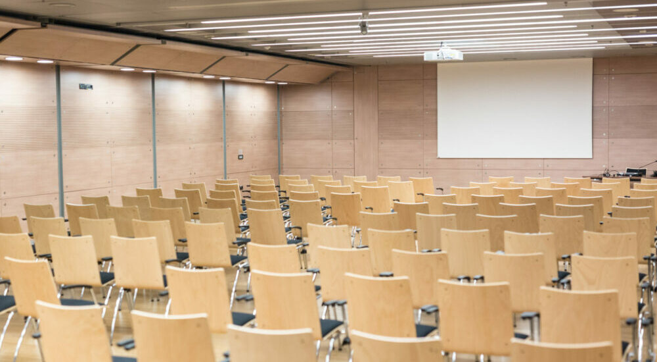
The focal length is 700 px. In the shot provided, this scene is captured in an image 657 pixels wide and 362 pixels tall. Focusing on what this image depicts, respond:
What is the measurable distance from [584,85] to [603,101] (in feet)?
2.13

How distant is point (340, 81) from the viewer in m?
20.3

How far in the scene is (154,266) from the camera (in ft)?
20.4

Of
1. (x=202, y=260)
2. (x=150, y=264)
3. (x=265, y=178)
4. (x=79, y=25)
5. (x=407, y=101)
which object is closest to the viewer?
(x=150, y=264)

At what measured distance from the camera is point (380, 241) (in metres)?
6.93

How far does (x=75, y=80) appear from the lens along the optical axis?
1356 centimetres

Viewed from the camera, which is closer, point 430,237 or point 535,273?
point 535,273

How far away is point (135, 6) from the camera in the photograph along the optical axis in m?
9.48

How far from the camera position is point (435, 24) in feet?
37.5

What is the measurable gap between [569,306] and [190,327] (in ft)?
7.40

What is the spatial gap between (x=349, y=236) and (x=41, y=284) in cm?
303

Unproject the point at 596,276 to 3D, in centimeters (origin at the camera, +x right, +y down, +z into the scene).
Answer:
(201, 71, 524)

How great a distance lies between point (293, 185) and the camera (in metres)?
13.1

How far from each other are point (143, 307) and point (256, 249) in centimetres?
228

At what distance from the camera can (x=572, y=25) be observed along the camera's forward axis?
11859 millimetres

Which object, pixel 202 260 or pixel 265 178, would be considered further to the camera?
pixel 265 178

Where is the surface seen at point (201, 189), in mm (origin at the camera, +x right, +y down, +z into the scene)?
(-2361, 165, 12984)

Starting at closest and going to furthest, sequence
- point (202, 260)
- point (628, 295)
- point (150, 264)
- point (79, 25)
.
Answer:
point (628, 295), point (150, 264), point (202, 260), point (79, 25)

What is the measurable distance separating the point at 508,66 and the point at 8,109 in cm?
1223

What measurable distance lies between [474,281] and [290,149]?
13.9m

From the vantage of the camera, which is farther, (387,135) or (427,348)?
(387,135)

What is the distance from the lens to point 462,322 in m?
4.52

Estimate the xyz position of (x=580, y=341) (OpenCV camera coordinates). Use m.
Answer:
(1.54, 0.98, 4.28)
